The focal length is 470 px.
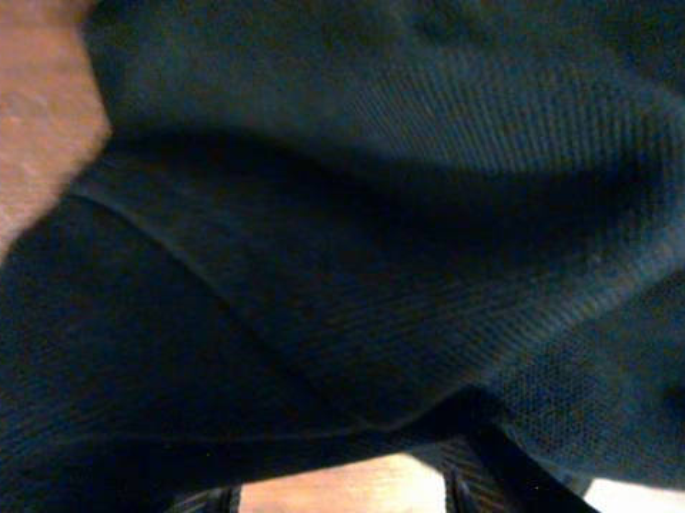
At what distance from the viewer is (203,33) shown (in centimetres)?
10.3

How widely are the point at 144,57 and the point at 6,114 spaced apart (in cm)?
3.3

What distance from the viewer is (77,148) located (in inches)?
4.10

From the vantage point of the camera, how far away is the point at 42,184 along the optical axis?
0.10 metres

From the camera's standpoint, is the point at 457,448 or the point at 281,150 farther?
the point at 281,150

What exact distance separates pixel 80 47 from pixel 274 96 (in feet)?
0.14

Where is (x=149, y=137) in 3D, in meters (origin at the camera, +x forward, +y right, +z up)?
(0.107, -0.045, 0.028)

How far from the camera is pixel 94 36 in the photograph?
101 millimetres

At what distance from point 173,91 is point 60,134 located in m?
0.03

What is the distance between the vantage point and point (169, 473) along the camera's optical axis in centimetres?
6.6

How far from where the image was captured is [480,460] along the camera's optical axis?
0.07 meters

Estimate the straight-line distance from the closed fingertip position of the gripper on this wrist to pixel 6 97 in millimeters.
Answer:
101

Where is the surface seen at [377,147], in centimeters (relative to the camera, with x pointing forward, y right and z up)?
(10.5, 0.8, 2.5)

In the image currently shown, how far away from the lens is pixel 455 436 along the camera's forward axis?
84 millimetres

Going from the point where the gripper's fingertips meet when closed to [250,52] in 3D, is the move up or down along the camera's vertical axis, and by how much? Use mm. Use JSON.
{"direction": "up", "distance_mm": 80}

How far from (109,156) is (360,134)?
5.7cm

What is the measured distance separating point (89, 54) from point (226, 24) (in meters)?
0.03

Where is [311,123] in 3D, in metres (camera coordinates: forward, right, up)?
(0.105, -0.007, 0.030)

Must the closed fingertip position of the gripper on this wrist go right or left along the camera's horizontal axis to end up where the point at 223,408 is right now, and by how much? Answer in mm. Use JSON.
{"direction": "left", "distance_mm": 23}

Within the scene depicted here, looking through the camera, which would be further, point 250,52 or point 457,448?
point 250,52

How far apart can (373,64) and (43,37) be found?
7.3 centimetres

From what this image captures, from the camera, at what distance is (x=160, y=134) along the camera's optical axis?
0.11m

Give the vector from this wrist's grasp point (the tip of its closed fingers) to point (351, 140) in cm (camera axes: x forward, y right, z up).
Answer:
(1.0, 0.3, 6.0)

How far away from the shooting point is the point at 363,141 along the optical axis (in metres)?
0.10
